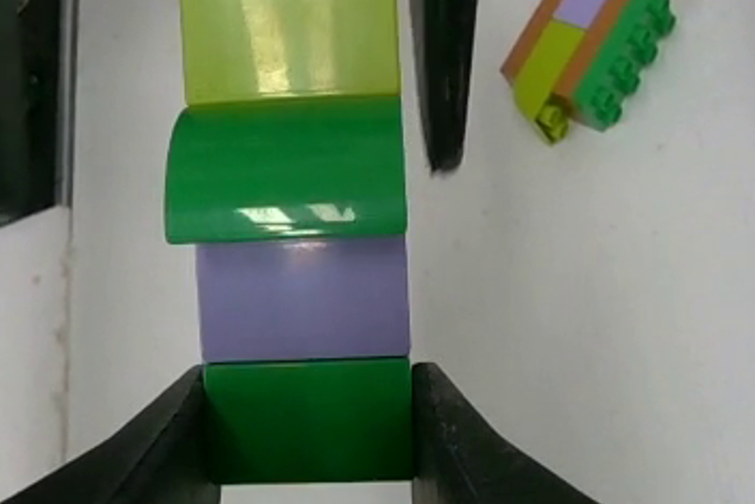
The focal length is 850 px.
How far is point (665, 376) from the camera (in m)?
0.354
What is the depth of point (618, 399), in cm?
36.1
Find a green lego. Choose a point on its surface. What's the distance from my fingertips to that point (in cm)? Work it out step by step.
Where the fingertips would meet: pixel (318, 384), depth ≈ 14.9 cm
Green lego: pixel (292, 419), depth ≈ 12.9 cm
Forward = object depth − fingertip depth = 12.9 − 14.9 = -2.0 cm
Right of the fingertips ≈ -0.3 cm
Down from the fingertips ≈ 0.3 cm
Straight-line distance = √(forward² + right² + down²) = √((-2.0)² + (-0.3)² + 0.3²) = 2.0 cm
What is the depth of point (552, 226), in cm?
39.6
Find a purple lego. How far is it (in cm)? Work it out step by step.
Pixel: (279, 299)
Opposite edges: (201, 303), (406, 296)
Apparent span = √((406 − 201)² + (303 − 296)²) = 205 px
Actual span ≈ 3.1 cm
Depth = focal length × actual span ÷ apparent span = 850 × 3.1 ÷ 205 = 12.9 cm
